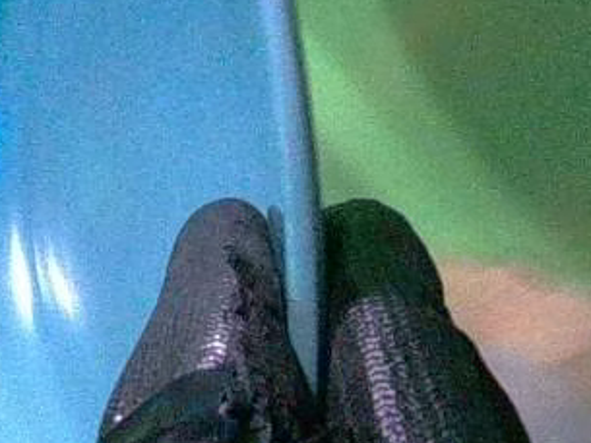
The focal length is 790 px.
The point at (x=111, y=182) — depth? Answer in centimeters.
16.4 cm

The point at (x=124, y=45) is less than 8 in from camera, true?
Yes

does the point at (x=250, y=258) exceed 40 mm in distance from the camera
Yes

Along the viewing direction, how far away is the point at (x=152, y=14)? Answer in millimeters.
135 mm

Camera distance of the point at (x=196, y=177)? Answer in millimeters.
129 mm

